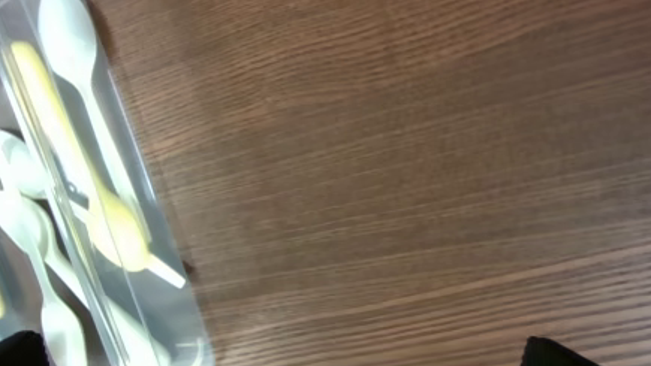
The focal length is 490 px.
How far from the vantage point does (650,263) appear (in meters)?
0.264

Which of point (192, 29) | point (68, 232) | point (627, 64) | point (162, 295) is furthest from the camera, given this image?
point (162, 295)

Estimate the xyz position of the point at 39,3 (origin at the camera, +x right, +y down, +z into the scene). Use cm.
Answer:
(-17.5, -11.0, 28.1)

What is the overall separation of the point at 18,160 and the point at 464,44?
27.6 centimetres

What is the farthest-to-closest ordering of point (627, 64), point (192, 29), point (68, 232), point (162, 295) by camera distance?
1. point (162, 295)
2. point (192, 29)
3. point (627, 64)
4. point (68, 232)

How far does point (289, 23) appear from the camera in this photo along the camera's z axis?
0.880ft

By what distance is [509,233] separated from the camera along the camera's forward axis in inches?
10.67

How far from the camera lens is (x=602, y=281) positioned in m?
0.269

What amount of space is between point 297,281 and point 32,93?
19.7cm

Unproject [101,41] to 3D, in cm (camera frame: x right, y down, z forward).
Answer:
(-13.6, -8.6, 28.2)

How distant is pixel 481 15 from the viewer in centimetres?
25.6

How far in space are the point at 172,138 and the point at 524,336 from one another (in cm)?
23.1

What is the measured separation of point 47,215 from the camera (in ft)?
0.968

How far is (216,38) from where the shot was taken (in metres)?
0.274

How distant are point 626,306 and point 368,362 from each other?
0.141m

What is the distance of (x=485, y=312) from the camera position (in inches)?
10.99

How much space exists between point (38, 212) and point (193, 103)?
0.410ft

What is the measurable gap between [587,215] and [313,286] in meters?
0.152

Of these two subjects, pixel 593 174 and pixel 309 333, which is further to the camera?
pixel 309 333

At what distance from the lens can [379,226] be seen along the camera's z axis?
280 millimetres

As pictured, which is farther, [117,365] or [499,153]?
[499,153]

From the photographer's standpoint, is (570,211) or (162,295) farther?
(162,295)

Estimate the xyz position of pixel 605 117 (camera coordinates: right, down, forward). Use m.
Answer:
(0.140, -0.033, 0.256)
